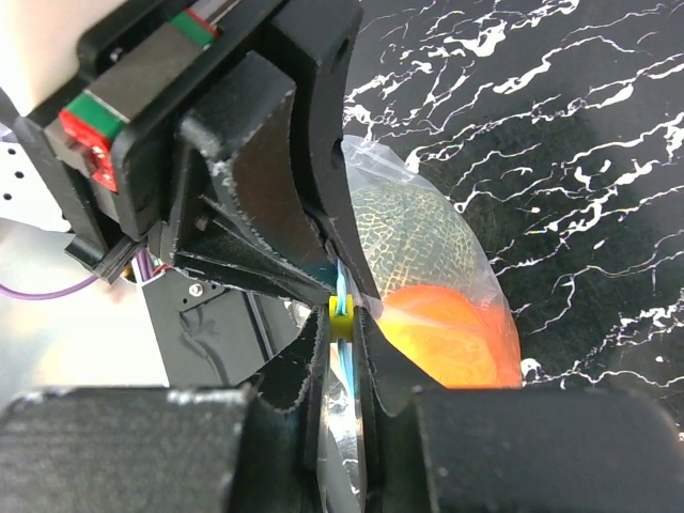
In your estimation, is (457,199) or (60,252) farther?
(60,252)

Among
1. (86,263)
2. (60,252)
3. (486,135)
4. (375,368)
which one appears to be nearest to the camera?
(375,368)

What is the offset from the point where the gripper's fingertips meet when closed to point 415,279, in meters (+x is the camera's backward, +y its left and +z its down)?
(-0.098, -0.042, -0.009)

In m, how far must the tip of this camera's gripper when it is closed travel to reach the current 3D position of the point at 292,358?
0.055

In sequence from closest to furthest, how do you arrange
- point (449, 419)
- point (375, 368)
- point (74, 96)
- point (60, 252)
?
point (449, 419) → point (74, 96) → point (375, 368) → point (60, 252)

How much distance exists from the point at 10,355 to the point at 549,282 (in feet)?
2.142

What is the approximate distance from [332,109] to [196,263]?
7.8 centimetres

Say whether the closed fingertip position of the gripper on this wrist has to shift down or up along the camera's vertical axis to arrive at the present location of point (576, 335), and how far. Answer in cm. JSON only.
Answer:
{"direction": "down", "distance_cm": 4.4}

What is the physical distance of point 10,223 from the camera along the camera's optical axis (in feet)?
1.869

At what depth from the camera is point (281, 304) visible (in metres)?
0.442

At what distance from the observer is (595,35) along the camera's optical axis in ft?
1.232

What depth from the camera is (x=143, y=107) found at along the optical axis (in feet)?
0.213

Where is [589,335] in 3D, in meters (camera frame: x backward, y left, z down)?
(-0.351, -0.206, 0.063)

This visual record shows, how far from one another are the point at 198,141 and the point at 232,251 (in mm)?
73

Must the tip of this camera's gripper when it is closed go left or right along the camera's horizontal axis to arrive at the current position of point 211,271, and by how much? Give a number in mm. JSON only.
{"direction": "left", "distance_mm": 47}

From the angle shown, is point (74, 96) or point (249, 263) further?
point (249, 263)

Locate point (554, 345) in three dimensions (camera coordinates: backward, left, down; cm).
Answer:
(-35.8, -17.9, 7.3)

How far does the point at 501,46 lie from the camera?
400mm

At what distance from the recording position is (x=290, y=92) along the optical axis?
0.077 metres

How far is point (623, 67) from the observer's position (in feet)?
1.201

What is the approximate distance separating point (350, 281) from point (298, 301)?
1.22 inches

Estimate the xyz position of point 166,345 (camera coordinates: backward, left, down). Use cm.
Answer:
(-46.9, 20.3, 9.5)

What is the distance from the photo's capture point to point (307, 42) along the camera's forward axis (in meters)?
0.080

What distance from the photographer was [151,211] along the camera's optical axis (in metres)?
0.094

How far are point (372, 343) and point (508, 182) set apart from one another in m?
0.327

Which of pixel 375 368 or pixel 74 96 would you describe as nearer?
pixel 74 96

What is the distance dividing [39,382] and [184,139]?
60.4 centimetres
